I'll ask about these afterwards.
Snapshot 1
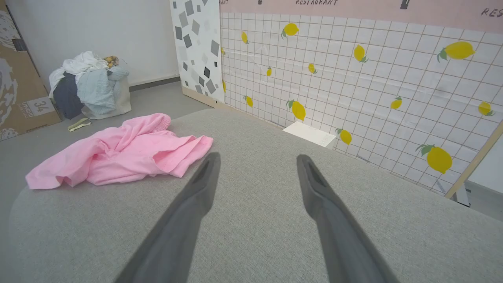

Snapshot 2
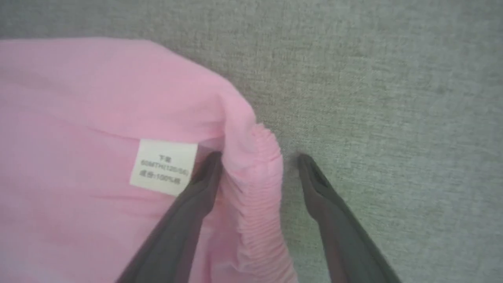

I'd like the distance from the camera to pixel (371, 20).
The depth is 8.5 cm.

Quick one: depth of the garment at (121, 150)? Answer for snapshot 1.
It's 35.6 cm away.

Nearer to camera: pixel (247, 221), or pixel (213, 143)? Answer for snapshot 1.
Going with pixel (247, 221).

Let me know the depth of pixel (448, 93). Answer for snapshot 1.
Pixel (448, 93) sits about 55.1 cm away.

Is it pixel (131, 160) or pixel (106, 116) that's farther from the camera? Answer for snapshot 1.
Pixel (106, 116) is farther.

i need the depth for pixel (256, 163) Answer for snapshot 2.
It's 9.6 cm away.

